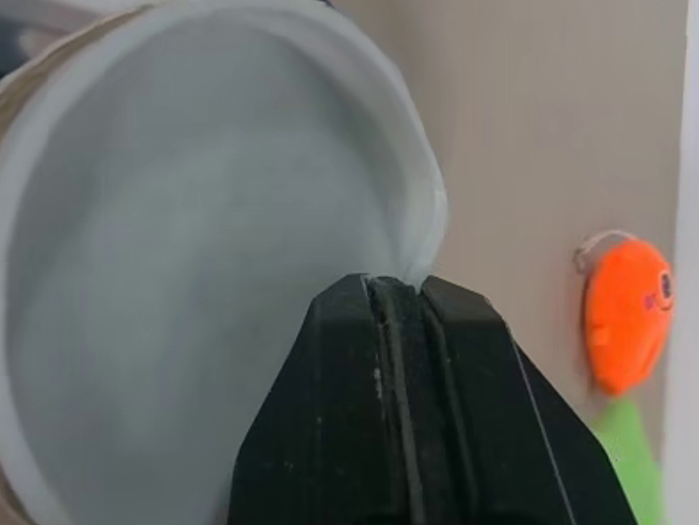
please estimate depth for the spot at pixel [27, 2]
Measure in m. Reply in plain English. The distance between the lens and the spot at pixel [27, 2] is 0.103 m.
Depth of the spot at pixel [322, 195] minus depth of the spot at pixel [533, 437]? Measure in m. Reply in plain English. Depth-wise, the spot at pixel [322, 195] exceeds the spot at pixel [533, 437] by 0.038 m.
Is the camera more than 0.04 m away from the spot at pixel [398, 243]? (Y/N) Y
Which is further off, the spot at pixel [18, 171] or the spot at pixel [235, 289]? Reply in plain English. Given the spot at pixel [18, 171] and the spot at pixel [235, 289], the farther one from the lens is the spot at pixel [235, 289].
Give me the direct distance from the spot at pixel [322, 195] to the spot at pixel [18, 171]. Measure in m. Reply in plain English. The vector from the spot at pixel [322, 195] to the spot at pixel [18, 171] has a length of 0.047 m.
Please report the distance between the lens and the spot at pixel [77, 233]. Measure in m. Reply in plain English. The estimated depth of the spot at pixel [77, 233] from the camera is 0.081 m.
